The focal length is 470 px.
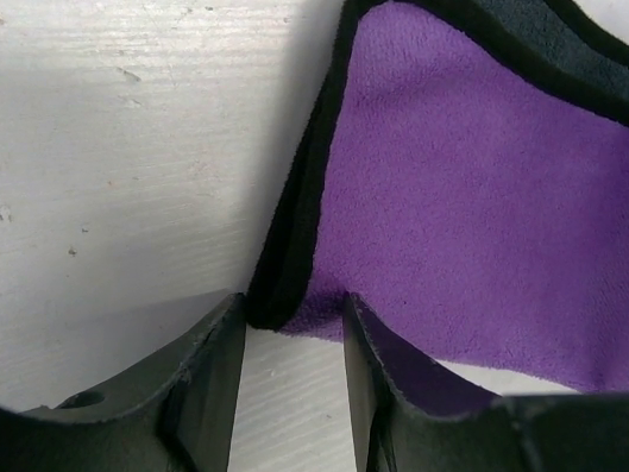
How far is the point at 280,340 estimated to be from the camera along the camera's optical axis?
0.164 meters

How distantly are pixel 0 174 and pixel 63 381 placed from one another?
59mm

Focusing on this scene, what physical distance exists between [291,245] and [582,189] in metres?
0.144

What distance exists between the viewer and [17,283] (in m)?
0.120

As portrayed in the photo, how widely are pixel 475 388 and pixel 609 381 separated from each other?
17.8 centimetres

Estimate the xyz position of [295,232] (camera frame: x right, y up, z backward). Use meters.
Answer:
(-0.006, 0.001, -0.143)

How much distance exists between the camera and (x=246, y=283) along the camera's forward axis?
0.152 metres

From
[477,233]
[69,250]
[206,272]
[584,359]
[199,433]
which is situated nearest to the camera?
[199,433]

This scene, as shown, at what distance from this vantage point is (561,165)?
0.198 m

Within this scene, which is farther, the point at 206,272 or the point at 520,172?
the point at 520,172

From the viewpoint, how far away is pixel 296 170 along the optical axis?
0.146 metres

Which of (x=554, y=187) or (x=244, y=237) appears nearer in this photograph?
(x=244, y=237)

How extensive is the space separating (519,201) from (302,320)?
0.347ft

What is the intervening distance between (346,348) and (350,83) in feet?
0.268

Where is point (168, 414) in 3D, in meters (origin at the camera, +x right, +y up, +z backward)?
(-0.022, -0.027, -0.070)

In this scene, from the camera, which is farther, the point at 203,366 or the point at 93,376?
the point at 93,376

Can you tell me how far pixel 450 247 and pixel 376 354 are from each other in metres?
0.096

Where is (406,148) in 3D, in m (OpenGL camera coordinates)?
(0.032, 0.031, -0.161)

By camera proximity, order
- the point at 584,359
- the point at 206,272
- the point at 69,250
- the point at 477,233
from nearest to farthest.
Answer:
the point at 69,250 → the point at 206,272 → the point at 477,233 → the point at 584,359

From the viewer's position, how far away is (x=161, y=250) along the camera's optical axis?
0.136 metres

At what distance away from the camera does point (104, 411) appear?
64mm

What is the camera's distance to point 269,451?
17.3cm

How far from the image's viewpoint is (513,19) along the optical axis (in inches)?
6.73
